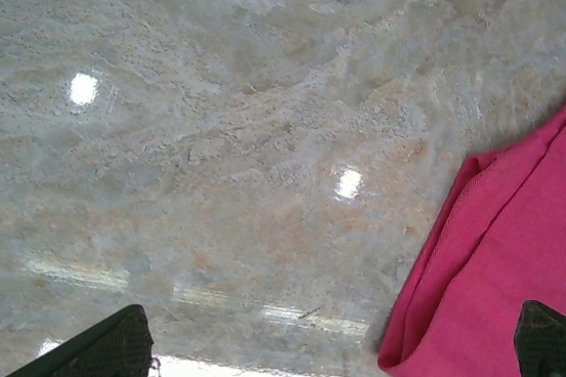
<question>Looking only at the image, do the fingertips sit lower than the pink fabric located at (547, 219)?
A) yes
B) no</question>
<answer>A)</answer>
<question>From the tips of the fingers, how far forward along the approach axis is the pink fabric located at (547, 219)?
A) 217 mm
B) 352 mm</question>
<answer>A)</answer>
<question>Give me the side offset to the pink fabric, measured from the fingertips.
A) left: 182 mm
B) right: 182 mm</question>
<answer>B)</answer>
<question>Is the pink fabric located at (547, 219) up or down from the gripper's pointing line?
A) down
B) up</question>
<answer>A)</answer>
